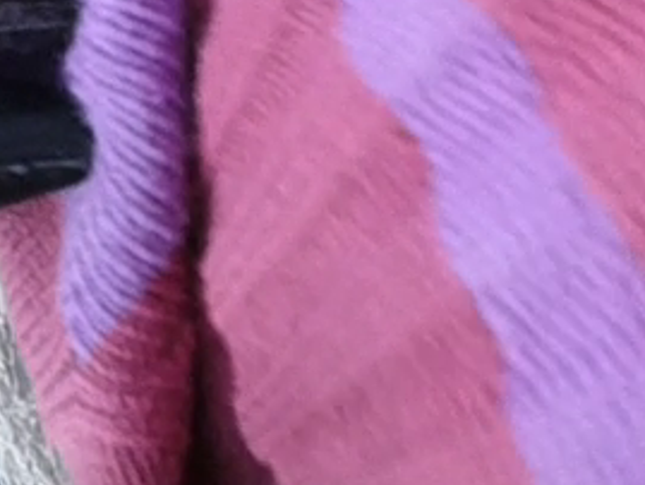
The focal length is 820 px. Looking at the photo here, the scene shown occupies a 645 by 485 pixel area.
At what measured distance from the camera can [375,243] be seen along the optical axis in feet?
0.179

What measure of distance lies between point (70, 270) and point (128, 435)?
1.7 centimetres

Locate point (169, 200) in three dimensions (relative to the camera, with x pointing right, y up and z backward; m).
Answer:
(-0.013, 0.004, -0.070)

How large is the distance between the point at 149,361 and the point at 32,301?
0.018 metres

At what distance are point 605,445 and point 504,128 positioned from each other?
0.060ft

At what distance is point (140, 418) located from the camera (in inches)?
2.95

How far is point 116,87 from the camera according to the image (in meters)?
0.066

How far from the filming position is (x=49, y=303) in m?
0.079

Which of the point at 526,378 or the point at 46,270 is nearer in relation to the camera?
the point at 526,378

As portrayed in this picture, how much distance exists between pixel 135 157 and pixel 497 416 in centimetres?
3.7

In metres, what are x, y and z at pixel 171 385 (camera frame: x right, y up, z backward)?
(-0.014, -0.013, -0.075)

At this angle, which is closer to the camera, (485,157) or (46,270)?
(485,157)

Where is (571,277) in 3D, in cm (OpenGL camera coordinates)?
(1.4, -0.2, -4.4)

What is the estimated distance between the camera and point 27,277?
84mm

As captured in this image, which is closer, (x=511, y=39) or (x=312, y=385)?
(x=511, y=39)

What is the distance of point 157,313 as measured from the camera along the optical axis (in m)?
0.073

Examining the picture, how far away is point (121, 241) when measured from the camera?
7.1 centimetres

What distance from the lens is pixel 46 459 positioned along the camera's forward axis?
0.139 m

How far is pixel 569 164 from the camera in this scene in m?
0.043

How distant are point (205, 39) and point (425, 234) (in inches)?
1.06

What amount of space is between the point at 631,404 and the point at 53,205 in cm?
5.7
